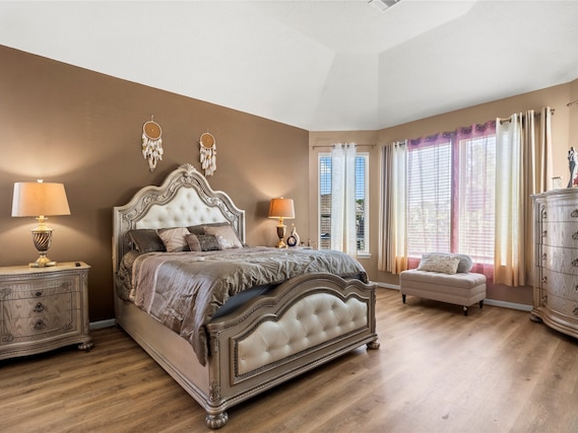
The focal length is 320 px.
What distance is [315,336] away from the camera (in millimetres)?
2327

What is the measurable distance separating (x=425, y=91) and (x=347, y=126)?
1343 millimetres

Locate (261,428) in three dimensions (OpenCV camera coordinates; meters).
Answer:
(-0.15, 1.17, 1.74)

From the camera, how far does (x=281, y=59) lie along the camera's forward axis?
415 centimetres

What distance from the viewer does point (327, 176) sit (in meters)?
5.63

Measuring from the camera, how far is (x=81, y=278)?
2.80 m

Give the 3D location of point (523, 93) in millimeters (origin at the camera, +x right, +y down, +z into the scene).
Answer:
(3020, -1583, 4069)

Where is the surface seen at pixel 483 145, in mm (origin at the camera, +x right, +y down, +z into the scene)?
(2693, -988, 4389)

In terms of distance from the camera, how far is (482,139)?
4.40m

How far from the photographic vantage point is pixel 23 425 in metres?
1.77

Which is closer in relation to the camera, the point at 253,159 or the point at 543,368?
the point at 543,368

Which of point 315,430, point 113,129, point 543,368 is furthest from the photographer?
point 113,129

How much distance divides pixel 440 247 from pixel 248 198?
9.94 feet

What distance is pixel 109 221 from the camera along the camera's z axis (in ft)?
11.3

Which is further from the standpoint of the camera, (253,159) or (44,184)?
(253,159)

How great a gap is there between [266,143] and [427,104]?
2498mm

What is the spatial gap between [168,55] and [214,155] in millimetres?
1295

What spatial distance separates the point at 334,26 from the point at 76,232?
364cm

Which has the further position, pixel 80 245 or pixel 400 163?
pixel 400 163

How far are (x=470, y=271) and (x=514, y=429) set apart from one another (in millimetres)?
3082

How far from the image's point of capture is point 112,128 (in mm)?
3476

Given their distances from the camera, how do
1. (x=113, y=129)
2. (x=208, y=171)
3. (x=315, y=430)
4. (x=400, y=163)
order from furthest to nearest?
(x=400, y=163), (x=208, y=171), (x=113, y=129), (x=315, y=430)

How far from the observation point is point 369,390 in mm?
2117
